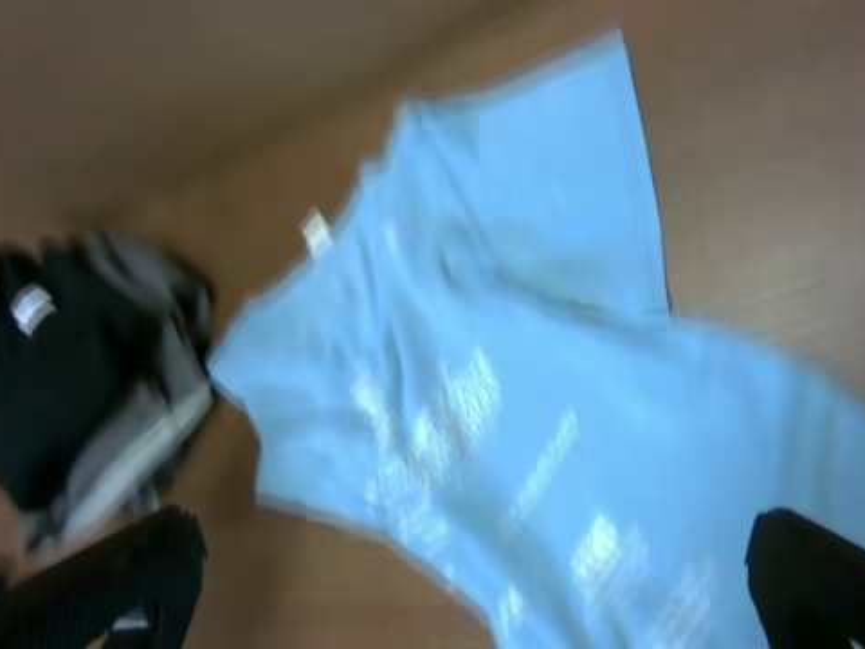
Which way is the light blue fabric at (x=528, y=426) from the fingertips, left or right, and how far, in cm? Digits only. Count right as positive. +3.8
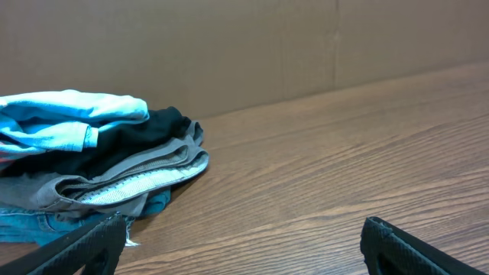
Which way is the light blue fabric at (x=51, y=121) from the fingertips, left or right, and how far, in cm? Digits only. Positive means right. -21.3
